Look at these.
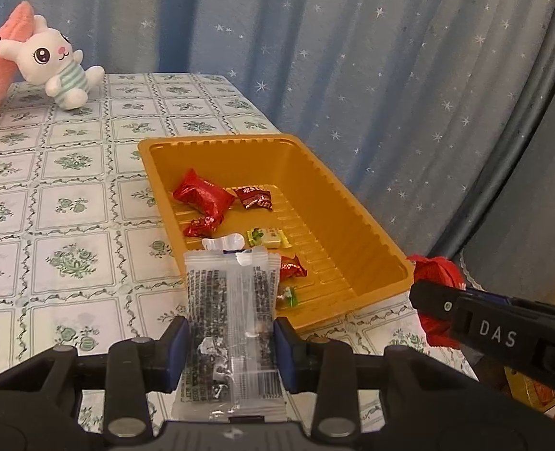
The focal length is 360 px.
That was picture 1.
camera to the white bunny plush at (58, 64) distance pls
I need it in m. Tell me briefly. Estimated at 0.462 m.
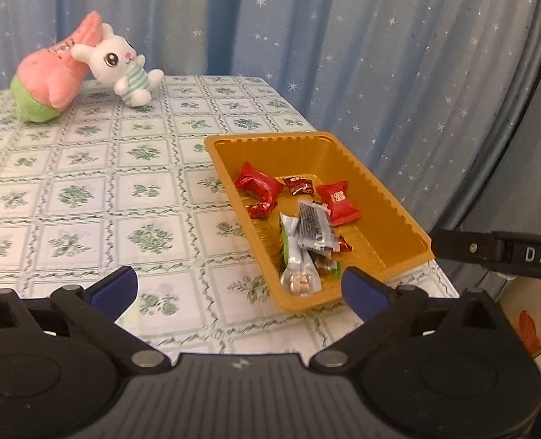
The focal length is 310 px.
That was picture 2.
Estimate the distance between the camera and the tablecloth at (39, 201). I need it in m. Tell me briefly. 0.338 m from the camera.
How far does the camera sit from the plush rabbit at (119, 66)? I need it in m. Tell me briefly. Somewhere near 0.483 m.
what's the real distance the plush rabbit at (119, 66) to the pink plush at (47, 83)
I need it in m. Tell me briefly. Just about 0.142 m.
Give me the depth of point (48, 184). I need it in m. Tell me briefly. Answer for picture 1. 0.371 m.
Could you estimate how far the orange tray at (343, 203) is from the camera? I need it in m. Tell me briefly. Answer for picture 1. Estimated at 0.398 m.
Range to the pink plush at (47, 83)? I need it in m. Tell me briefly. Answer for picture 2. Around 0.398 m.
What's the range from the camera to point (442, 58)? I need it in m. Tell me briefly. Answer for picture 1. Approximately 0.940 m.
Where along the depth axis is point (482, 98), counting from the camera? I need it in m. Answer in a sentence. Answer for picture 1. I'd say 0.974 m.
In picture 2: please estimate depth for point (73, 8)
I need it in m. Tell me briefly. Roughly 0.630 m.
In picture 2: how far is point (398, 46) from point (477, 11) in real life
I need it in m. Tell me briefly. About 0.409 m apart.
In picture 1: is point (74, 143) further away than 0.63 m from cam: Nope.
